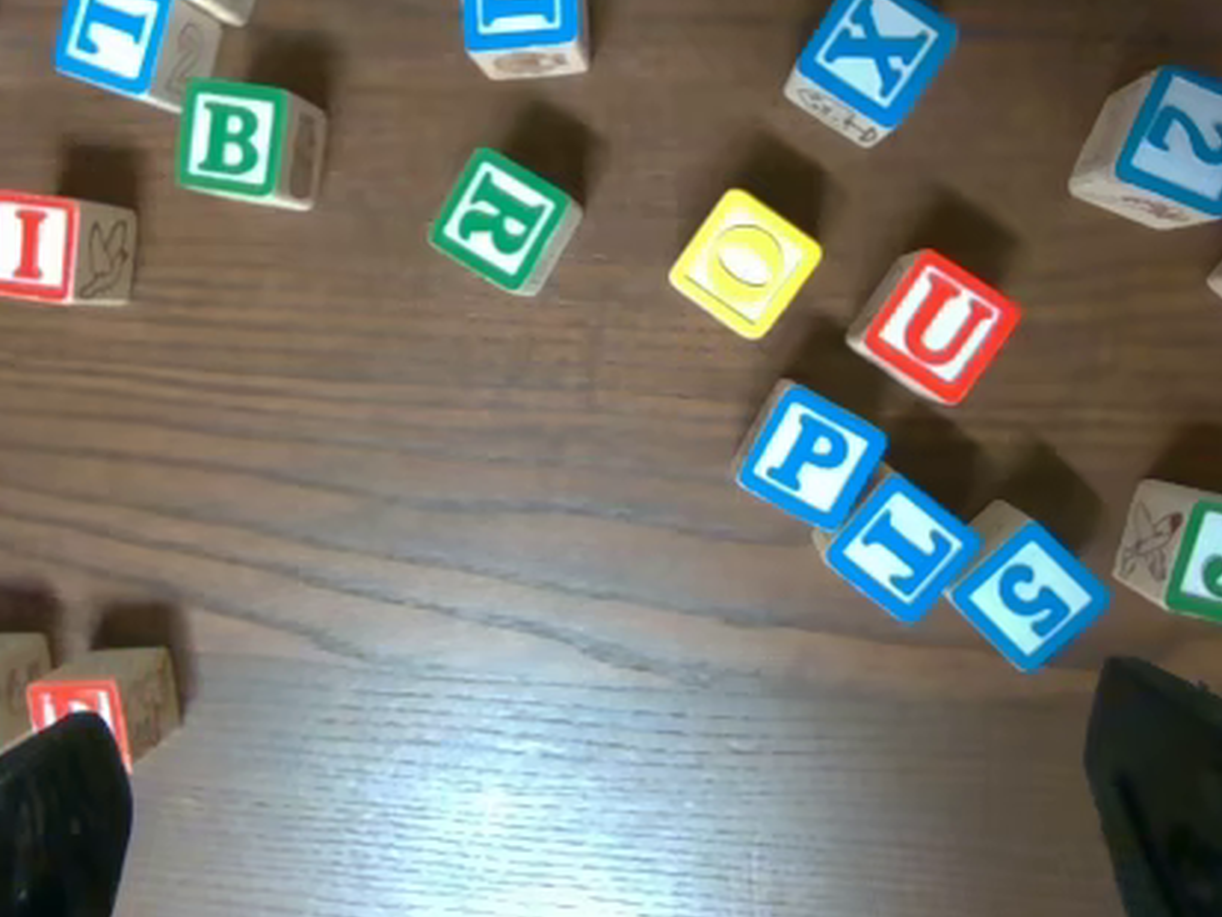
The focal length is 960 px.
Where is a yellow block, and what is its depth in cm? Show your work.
Position in the image: (750, 258)
Edges: (710, 314), (781, 216)
Span in the image = √((781 − 710)² + (314 − 216)²) = 121 px
Actual span ≈ 3.1 cm
Depth = focal length × actual span ÷ span in the image = 960 × 3.1 ÷ 121 = 24.6 cm
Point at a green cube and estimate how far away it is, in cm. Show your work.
Position in the image: (507, 223)
Edges: (479, 273), (535, 172)
Span in the image = √((535 − 479)² + (273 − 172)²) = 115 px
Actual span ≈ 3.1 cm
Depth = focal length × actual span ÷ span in the image = 960 × 3.1 ÷ 115 = 25.9 cm
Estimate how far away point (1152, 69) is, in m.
0.238
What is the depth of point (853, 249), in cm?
27.5
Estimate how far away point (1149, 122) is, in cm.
23.4
